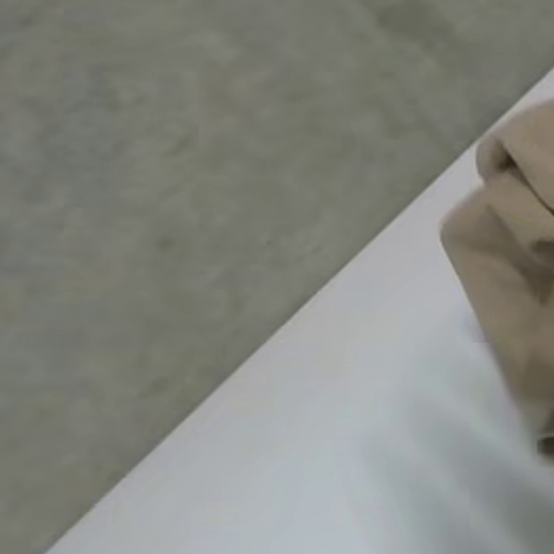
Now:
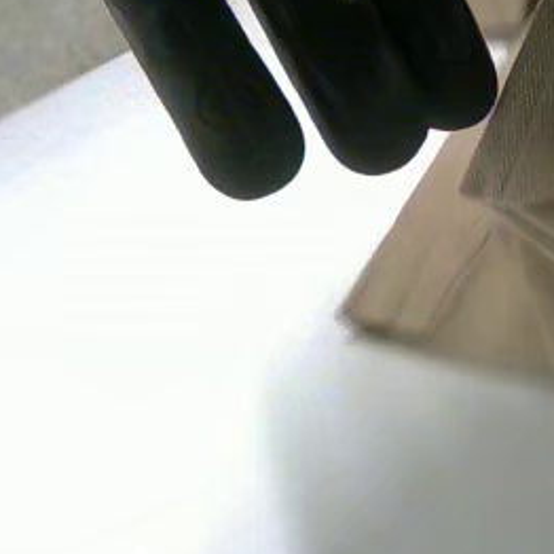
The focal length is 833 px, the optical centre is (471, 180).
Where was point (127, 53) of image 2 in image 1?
[164, 443]
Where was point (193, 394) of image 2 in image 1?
out of view
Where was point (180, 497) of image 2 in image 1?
out of view
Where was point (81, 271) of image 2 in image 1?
out of view
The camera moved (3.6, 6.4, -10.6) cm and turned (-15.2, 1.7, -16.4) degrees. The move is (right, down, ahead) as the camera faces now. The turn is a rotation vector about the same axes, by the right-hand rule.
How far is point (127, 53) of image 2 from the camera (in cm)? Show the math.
Match in image 1: (164, 443)
Lens distortion: small
With the camera's turn undone = (164, 443) rotated by (15.2, -1.7, 16.4) degrees = (117, 121)
Disparity in y = 121 - 53 = 68 px
Pixels from centre = 121 - 180 = -59 px
Depth = (focal length * move down - pixels from centre * move ahead) / disparity = (833 * 6.4 - (-59) * (-10.6)) / 68 = (5331.2 - 625.4) / 68 = 4705.8 / 68 = 69.2 cm
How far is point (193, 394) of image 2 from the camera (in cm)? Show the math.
Match in image 1: out of view, so can't triangulate
Estimated depth ≈ 29.4 cm
